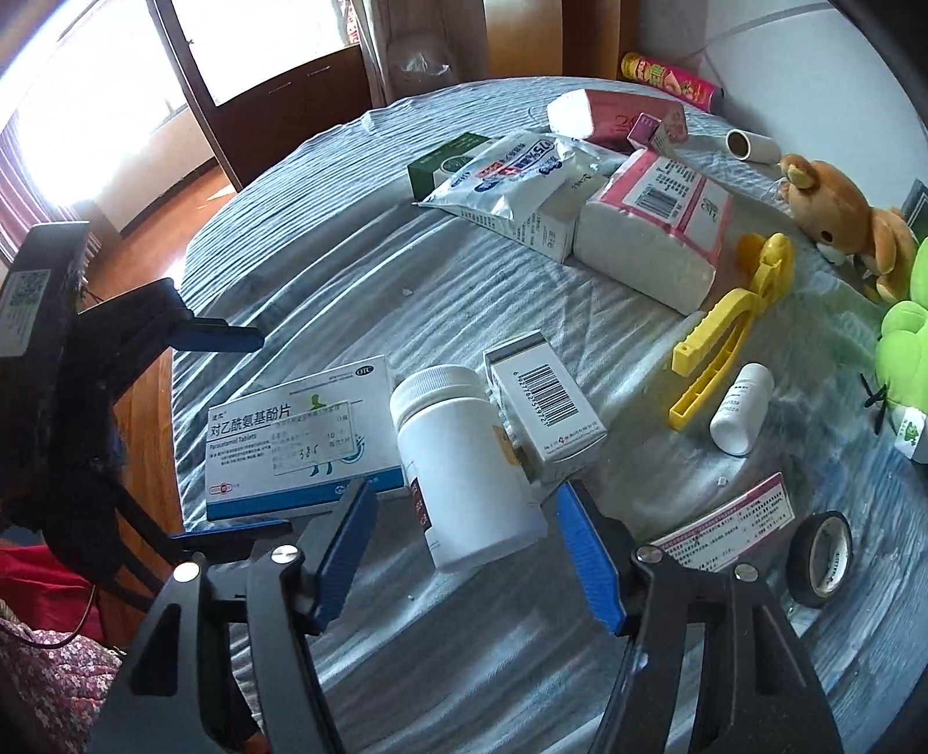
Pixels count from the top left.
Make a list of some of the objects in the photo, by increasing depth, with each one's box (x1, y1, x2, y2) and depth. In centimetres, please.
- white pill bottle: [390, 365, 547, 572]; 11.9 cm
- small white bottle: [710, 363, 774, 456]; 13.7 cm
- white box with barcode: [484, 331, 607, 483]; 14.1 cm
- pink white tissue pack: [574, 150, 732, 314]; 15.8 cm
- white box with barcode: [205, 356, 404, 520]; 16.4 cm
- white plastic packet: [419, 130, 601, 223]; 18.2 cm
- white box with barcode: [442, 173, 606, 263]; 20.1 cm
- pink white tissue pack: [547, 89, 688, 151]; 21.7 cm
- dark green box: [408, 132, 491, 201]; 22.6 cm

